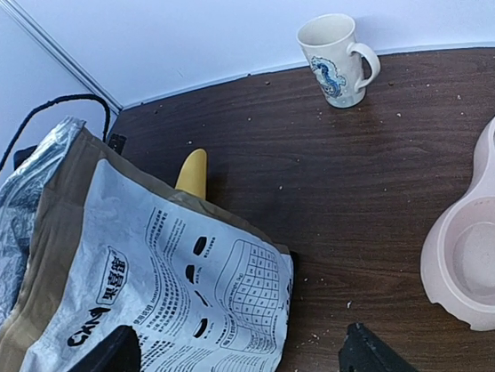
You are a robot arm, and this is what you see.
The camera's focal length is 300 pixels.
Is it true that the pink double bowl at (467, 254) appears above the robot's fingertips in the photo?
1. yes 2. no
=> 1
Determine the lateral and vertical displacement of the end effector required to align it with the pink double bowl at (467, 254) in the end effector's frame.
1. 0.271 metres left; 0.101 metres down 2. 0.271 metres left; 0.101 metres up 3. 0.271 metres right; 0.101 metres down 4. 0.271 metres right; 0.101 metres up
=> 3
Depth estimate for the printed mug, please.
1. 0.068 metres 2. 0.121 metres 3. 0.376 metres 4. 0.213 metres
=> 3
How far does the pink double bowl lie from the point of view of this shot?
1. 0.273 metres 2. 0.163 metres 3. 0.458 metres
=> 1
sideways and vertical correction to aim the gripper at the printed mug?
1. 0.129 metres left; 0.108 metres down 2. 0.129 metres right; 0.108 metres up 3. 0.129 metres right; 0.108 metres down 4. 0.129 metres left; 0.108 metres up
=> 2
